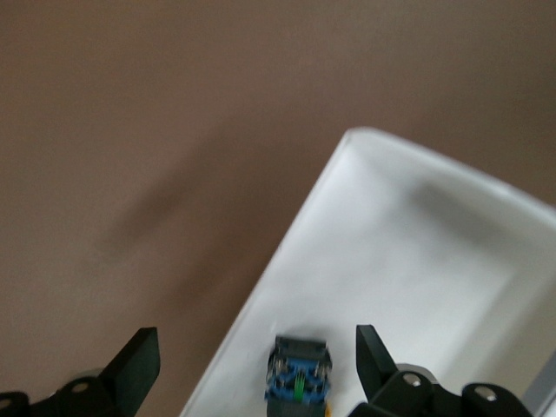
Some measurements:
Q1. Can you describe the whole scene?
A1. A white, shallow tray with raised edges sits at an angle on a plain brown surface and runs off the right side of the view. Two black gripper fingers with visible screws reach in from the bottom, and between them is a small object with black, blue and green parts. Soft shadows fall across the brown surface.

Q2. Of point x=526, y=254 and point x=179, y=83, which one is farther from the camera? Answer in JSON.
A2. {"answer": "point x=179, y=83"}

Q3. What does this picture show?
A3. A robot gripper's black fingers are at the bottom edge, near a white tray on a brown surface with a small black and blue object by the tray's lower left side.

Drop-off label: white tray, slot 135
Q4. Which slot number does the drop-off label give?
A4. Slot 135

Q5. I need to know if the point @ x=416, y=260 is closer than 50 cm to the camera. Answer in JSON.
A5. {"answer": true}

